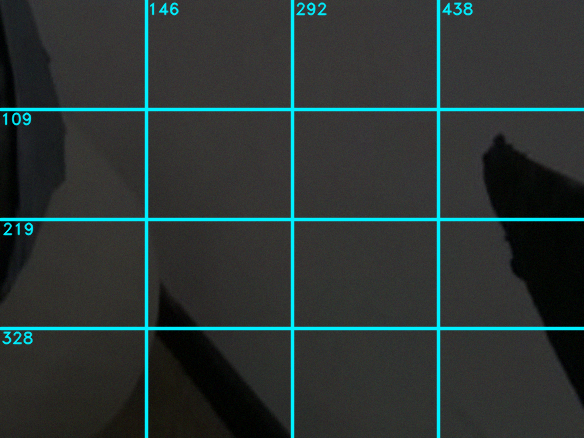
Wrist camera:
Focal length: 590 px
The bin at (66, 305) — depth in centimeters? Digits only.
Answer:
35.5
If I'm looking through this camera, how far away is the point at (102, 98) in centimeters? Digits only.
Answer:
72.3
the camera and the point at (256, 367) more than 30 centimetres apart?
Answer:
Yes
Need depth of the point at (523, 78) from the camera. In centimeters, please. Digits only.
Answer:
40.6
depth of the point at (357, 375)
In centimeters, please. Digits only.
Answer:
57.2
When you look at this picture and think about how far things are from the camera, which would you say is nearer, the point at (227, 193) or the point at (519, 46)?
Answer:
point at (519, 46)
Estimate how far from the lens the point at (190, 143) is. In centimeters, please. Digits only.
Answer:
63.8
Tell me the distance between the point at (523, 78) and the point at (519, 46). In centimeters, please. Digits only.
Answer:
1.6
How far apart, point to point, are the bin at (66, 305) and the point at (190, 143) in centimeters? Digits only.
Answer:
30.2
